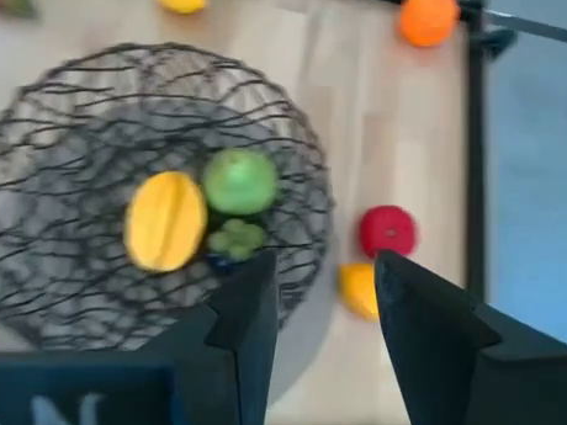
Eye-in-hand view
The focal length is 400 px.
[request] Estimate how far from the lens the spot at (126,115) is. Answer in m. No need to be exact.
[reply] 0.45 m
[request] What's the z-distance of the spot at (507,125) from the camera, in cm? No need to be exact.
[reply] 152 cm
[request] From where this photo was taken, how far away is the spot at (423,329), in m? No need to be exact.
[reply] 0.07 m
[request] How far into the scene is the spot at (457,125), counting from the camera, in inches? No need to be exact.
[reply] 22 in
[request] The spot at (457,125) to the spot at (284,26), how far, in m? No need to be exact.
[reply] 0.28 m
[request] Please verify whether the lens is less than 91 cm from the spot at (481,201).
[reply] Yes
